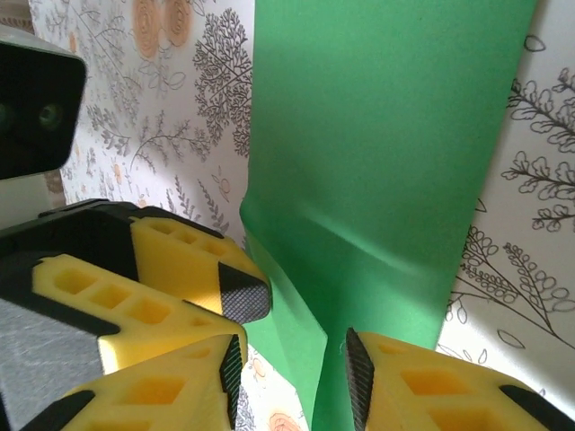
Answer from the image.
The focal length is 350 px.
Looking at this photo, what's the depth of the paper @ <386, 117> in mm? 103 mm from the camera.
Is point <181, 13> at a shallower depth than point <107, 230>? True or false? False
Distance, point <256, 138> to the paper @ <386, 117> in mm? Best guess: 65 mm.
Which has the larger depth value, point <544, 333> or point <209, 285>? I'd go with point <209, 285>.
